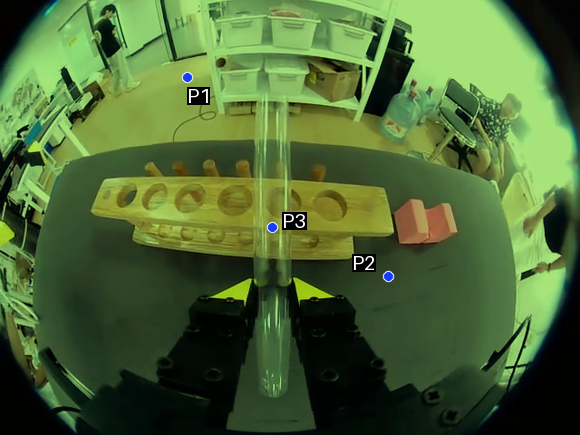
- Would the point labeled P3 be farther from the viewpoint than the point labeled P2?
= no
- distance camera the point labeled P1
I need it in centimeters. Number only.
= 174.3
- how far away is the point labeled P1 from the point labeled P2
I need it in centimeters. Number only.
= 264.3
